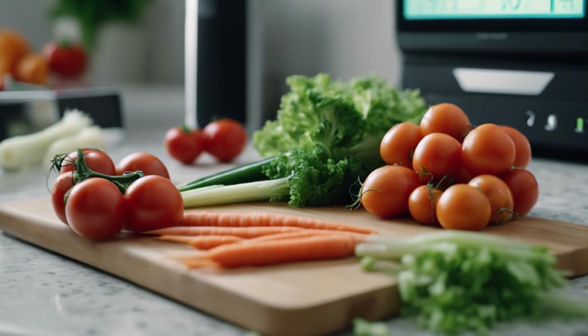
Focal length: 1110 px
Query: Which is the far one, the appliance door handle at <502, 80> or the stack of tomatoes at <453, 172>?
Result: The appliance door handle.
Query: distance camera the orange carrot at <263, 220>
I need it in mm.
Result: The camera is 1015 mm from the orange carrot at <263, 220>.
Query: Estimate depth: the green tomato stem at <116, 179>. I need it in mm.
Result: 1016 mm.
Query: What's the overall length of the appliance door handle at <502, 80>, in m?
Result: 0.123 m.
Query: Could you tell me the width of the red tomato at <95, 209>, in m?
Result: About 0.053 m.
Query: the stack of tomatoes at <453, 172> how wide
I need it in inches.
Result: My estimate is 6.1 in.
